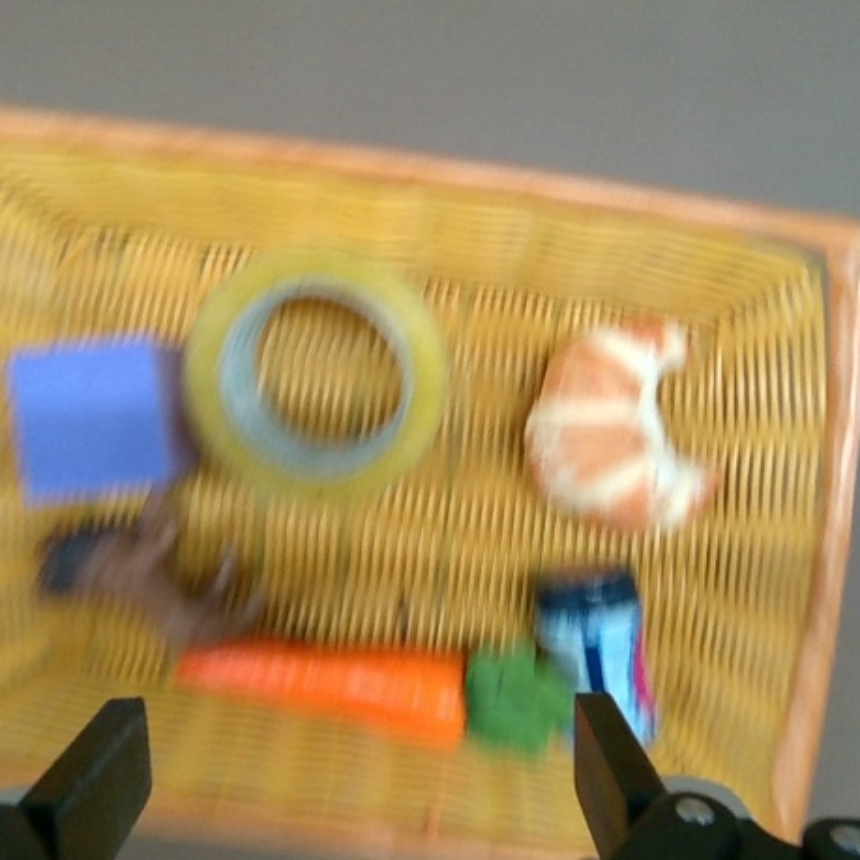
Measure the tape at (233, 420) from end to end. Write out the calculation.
Actual size ~ 11.3 cm
Endpoints: (184, 374), (446, 374)
Size in the image = 446 - 184 = 262 px
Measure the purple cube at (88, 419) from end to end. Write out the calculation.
Actual size ~ 6.5 cm
Endpoints: (15, 430), (180, 406)
Size in the image = sqrt((180 - 15)**2 + (430 - 406)**2) = 167 px
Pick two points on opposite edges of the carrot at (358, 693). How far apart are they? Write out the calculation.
Actual size ~ 13.3 cm
Endpoints: (176, 679), (464, 702)
Size in the image = sqrt((464 - 176)**2 + (702 - 679)**2) = 289 px
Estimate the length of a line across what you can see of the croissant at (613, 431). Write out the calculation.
Actual size ~ 8.8 cm
Endpoints: (593, 331), (634, 529)
Size in the image = sqrt((634 - 593)**2 + (529 - 331)**2) = 202 px
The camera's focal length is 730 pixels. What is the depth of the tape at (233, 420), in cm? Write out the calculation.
Depth = focal length * actual size / size in the image = 730 * 11.3 / 262 = 31.5 cm
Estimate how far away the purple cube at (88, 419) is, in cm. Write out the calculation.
Depth = focal length * actual size / size in the image = 730 * 6.5 / 167 = 28.4 cm
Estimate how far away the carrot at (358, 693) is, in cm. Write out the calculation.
Depth = focal length * actual size / size in the image = 730 * 13.3 / 289 = 33.6 cm
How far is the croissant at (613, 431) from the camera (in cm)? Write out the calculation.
Depth = focal length * actual size / size in the image = 730 * 8.8 / 202 = 31.8 cm
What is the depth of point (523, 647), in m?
0.319
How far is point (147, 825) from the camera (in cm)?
35.7
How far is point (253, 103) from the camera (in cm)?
35.5
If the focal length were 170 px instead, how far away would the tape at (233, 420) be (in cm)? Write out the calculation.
Depth = focal length * actual size / size in the image = 170 * 11.3 / 262 = 7.3 cm
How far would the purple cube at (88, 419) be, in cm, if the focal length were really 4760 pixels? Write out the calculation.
Depth = focal length * actual size / size in the image = 4760 * 6.5 / 167 = 185.3 cm
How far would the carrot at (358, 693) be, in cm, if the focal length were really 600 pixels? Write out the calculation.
Depth = focal length * actual size / size in the image = 600 * 13.3 / 289 = 27.6 cm
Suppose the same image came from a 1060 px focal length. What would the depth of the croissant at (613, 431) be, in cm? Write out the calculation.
Depth = focal length * actual size / size in the image = 1060 * 8.8 / 202 = 46.2 cm
